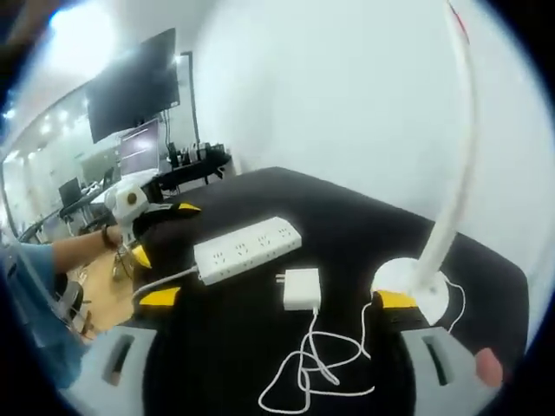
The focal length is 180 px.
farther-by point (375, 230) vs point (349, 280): 11 cm
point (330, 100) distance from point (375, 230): 46 cm
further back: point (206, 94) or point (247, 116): point (206, 94)
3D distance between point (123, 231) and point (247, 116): 100 cm
